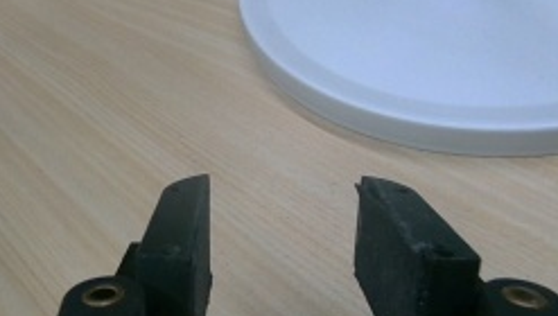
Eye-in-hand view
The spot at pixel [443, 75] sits 18.0 cm from the camera.
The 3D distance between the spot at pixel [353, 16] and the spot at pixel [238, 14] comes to 6.1 cm.
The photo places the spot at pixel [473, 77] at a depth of 17.8 cm.
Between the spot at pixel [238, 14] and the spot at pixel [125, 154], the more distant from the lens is the spot at pixel [238, 14].
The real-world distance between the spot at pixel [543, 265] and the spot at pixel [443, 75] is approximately 7.2 cm.
